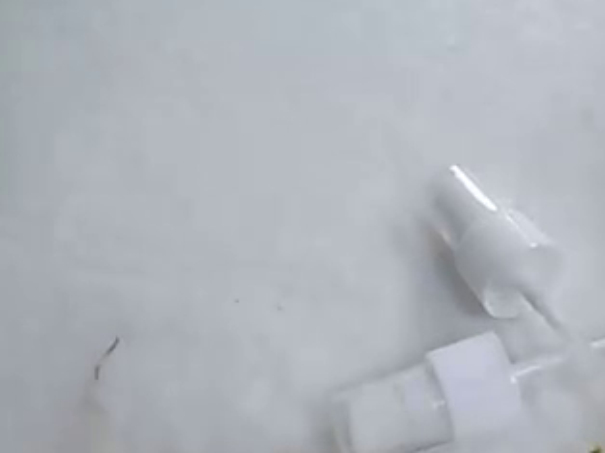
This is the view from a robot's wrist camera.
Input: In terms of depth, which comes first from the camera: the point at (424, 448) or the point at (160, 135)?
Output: the point at (424, 448)
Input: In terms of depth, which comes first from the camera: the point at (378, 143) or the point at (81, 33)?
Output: the point at (378, 143)
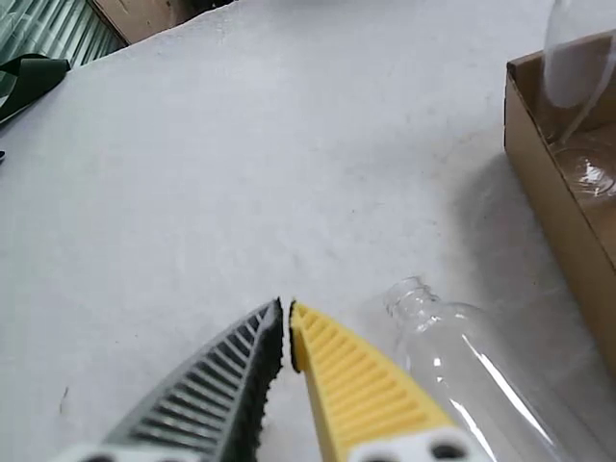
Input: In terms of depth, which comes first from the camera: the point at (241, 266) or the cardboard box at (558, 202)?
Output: the cardboard box at (558, 202)
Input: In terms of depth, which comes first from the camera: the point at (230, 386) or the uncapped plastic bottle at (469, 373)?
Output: the point at (230, 386)
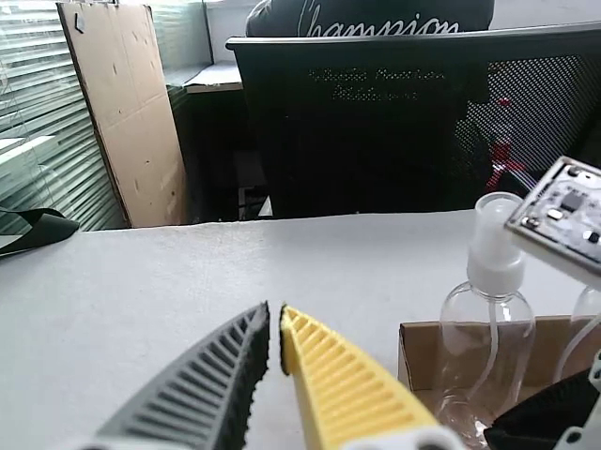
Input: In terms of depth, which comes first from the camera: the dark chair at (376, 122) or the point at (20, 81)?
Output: the dark chair at (376, 122)
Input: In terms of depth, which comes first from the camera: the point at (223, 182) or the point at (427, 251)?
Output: the point at (427, 251)
